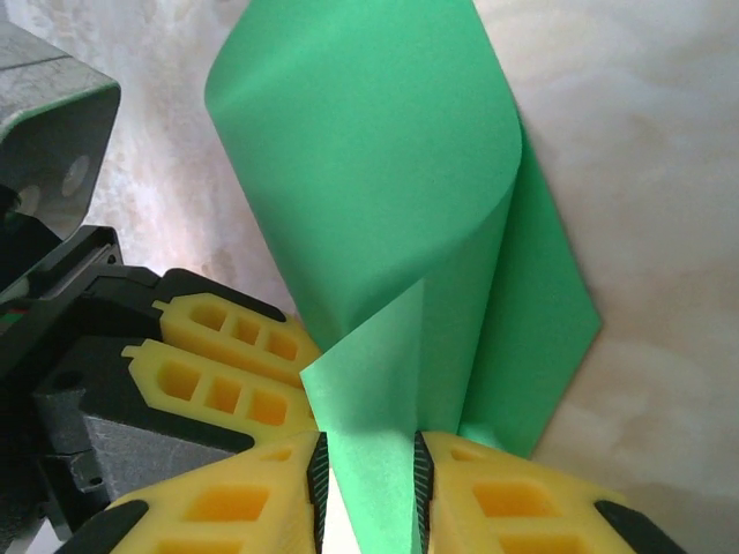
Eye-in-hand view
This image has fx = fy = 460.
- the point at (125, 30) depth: 8.8 in.
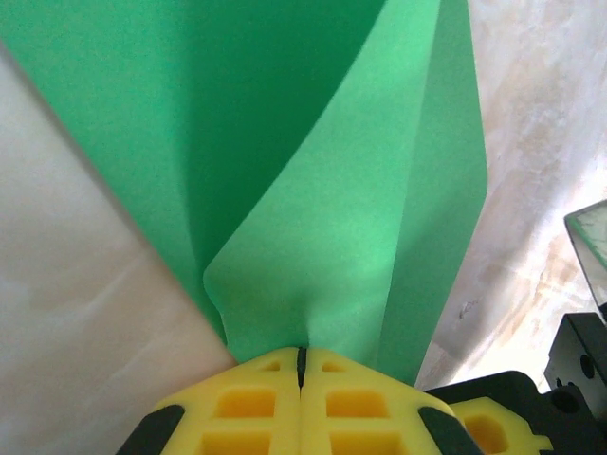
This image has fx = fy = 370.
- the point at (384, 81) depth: 3.2 in.
